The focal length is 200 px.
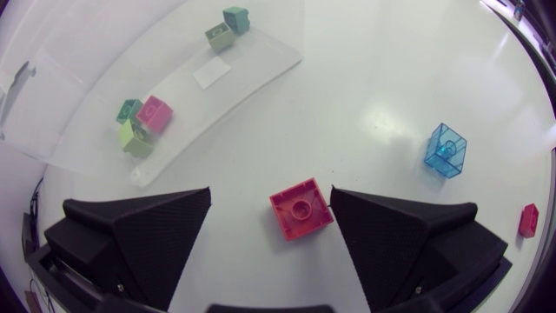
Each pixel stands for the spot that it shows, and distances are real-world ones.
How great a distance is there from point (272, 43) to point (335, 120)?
86 millimetres

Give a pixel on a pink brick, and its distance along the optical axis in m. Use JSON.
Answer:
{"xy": [301, 209], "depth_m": 0.121}

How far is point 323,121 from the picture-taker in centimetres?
16.2

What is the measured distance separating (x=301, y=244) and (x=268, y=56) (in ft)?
0.523

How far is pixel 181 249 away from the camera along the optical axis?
7.0 cm

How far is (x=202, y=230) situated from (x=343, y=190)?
117 millimetres

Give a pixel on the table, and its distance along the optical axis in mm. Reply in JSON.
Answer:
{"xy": [365, 78], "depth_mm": 170}

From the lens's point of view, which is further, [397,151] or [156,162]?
[156,162]

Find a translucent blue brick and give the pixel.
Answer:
(445, 146)

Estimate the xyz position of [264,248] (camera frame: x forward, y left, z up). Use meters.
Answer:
(0.131, 0.004, -0.079)

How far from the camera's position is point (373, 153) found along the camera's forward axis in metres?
0.141

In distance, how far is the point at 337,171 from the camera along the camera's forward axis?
14.3cm

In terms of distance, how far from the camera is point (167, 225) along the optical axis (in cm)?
6.3

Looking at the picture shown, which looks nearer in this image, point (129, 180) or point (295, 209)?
point (295, 209)

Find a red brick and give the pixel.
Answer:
(528, 219)

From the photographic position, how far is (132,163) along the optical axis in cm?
18.3

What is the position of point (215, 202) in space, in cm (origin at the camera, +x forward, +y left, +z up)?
(15.4, 4.5, -5.0)

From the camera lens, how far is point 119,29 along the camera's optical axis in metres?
0.313

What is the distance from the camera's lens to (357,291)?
0.101 m

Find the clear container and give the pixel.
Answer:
(261, 65)

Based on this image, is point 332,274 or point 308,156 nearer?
point 332,274

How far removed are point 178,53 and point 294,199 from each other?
0.434ft
